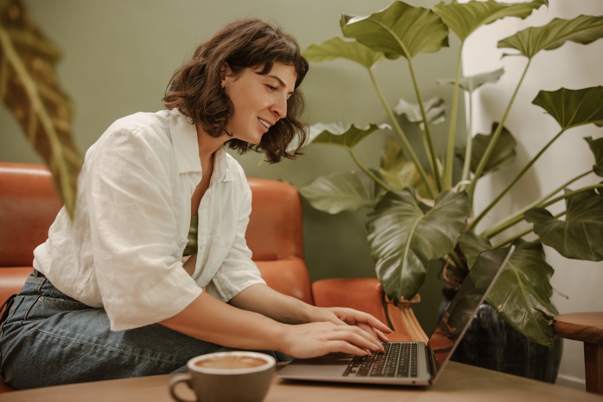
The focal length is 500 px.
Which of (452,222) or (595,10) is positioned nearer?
(452,222)

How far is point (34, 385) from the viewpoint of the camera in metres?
0.98

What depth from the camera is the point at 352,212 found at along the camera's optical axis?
2348 millimetres

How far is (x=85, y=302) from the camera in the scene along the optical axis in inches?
41.4

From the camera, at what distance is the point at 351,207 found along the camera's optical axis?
2.09 m

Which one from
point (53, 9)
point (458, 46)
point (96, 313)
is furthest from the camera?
point (458, 46)

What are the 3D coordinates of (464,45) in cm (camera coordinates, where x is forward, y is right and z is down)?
(270, 88, -84)

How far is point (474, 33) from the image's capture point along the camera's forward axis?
2648mm

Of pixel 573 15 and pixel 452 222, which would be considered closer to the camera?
pixel 452 222

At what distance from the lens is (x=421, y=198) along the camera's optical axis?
6.72ft

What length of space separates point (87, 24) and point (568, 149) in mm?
1991

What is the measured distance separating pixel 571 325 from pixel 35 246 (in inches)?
55.8

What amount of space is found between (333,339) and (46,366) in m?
0.56

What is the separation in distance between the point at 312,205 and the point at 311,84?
60cm

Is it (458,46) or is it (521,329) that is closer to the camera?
(521,329)

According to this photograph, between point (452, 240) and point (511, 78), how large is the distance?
1271 mm

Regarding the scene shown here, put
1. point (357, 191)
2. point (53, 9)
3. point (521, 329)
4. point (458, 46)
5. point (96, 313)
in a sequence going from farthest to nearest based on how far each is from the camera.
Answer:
point (458, 46) → point (357, 191) → point (53, 9) → point (521, 329) → point (96, 313)

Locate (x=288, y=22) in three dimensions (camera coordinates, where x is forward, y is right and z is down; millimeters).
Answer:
(2256, -58, -805)

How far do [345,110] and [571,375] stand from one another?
1510mm

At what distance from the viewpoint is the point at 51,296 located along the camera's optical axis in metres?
1.07

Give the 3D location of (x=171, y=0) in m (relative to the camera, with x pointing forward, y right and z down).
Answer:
(2.03, -0.53, -0.81)

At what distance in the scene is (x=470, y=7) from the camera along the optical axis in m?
1.73

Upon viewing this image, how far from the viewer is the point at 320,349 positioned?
826mm
